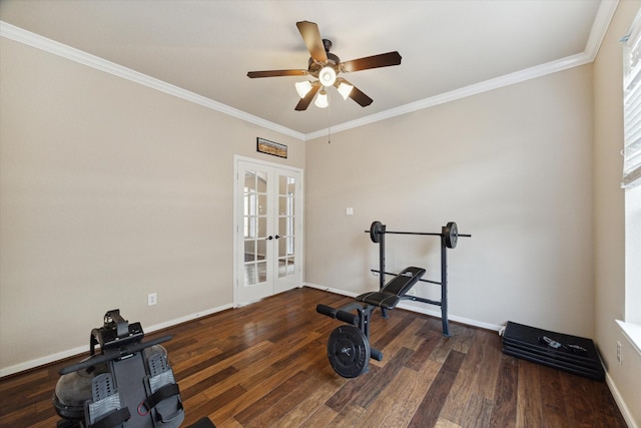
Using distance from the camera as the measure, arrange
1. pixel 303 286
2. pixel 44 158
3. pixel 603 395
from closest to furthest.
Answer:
1. pixel 603 395
2. pixel 44 158
3. pixel 303 286

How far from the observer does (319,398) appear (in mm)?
1733

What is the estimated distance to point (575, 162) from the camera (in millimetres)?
2311

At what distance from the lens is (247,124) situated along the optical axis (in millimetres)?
3590

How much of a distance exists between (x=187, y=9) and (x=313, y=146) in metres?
2.72

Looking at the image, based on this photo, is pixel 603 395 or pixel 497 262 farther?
pixel 497 262

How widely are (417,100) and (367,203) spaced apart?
58.3 inches

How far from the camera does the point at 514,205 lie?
102 inches

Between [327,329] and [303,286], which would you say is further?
[303,286]

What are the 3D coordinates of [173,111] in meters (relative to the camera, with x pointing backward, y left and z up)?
(-2.88, 1.68, 1.17)

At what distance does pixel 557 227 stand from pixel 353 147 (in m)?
2.55

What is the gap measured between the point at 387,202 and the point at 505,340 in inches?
76.0

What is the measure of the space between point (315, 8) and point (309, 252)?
3.35 m

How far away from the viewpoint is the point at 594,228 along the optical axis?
2.22 meters

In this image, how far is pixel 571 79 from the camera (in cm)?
232

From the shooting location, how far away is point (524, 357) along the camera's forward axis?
217cm

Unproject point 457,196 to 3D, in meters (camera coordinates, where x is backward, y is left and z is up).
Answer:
(-2.91, -1.58, 0.20)

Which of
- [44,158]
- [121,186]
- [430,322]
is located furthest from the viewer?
[430,322]

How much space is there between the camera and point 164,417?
1.12 metres

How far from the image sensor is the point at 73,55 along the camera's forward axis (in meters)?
2.21

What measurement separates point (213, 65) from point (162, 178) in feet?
4.32

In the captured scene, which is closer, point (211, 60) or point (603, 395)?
point (603, 395)

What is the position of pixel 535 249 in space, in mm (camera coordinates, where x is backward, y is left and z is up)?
(-2477, -2115, -345)
